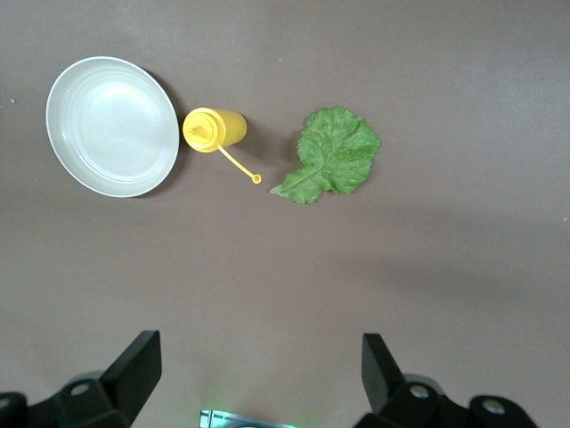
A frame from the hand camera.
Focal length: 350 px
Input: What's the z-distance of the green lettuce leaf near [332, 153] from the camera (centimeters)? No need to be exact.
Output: 50
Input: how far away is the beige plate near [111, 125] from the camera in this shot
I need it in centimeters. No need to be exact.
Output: 51
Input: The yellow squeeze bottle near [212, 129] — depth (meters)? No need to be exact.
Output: 0.36
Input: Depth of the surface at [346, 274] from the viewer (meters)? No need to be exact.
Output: 0.56
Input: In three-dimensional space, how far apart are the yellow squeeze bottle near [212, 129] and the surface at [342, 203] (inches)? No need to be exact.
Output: 10
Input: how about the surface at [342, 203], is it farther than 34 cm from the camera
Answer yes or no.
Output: Yes.
